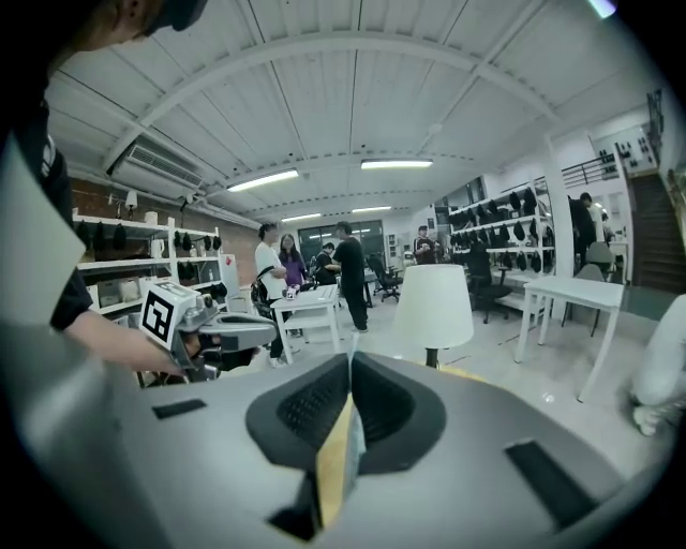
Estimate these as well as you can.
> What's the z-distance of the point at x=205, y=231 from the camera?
275.8 centimetres
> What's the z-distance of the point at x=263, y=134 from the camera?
165.1 centimetres
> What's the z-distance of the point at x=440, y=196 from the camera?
426.7 centimetres
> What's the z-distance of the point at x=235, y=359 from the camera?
19.9 centimetres
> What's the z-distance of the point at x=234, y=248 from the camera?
376.4 centimetres
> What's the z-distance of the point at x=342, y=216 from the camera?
469.1 centimetres
